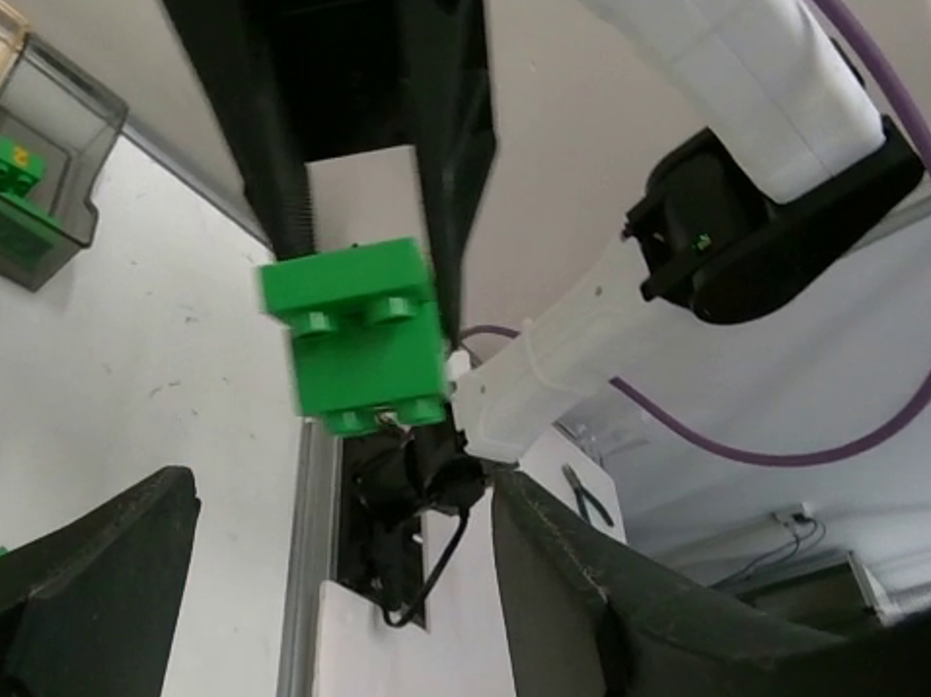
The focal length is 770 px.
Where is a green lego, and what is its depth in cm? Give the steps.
Location: (357, 306)
Edges: (293, 353), (438, 327)
Size in the image = √((438 − 293)² + (353 − 327)²) = 147 px
Physical size ≈ 3.0 cm
Distance = focal length × physical size ÷ size in the image = 770 × 3.0 ÷ 147 = 15.7 cm
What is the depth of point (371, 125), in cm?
22.8
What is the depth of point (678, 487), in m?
1.31
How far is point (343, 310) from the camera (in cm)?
15.1
